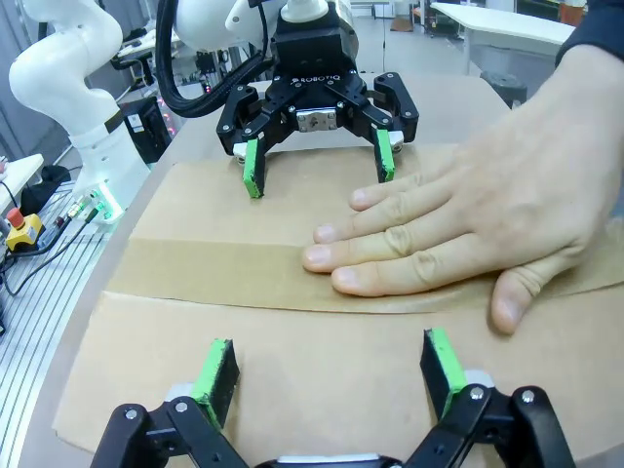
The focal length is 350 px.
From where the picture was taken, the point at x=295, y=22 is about 23.3 centimeters away.
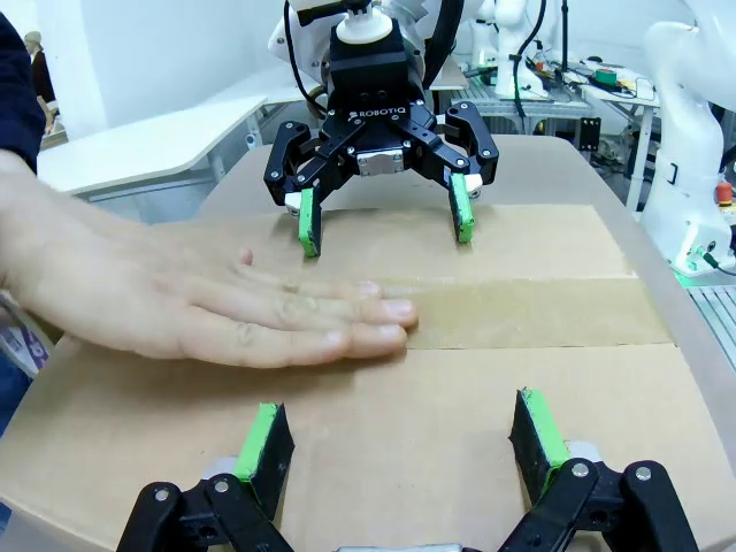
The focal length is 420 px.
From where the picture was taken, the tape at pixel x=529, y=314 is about 19.3 centimeters away.
